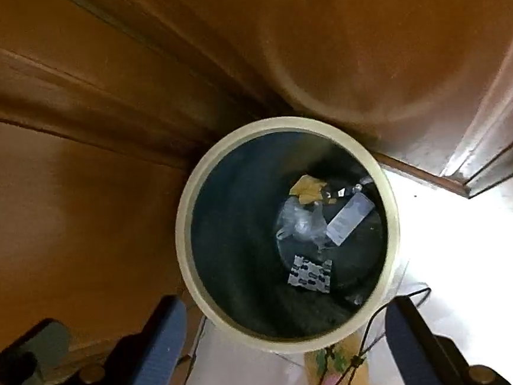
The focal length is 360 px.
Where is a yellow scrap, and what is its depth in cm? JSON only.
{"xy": [306, 186], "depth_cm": 53.2}
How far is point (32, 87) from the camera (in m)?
0.199
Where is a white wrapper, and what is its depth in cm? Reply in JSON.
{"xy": [348, 220], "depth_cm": 52.7}
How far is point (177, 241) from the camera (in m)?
0.383
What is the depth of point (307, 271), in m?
0.553
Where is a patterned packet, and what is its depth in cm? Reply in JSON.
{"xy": [311, 273], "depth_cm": 55.1}
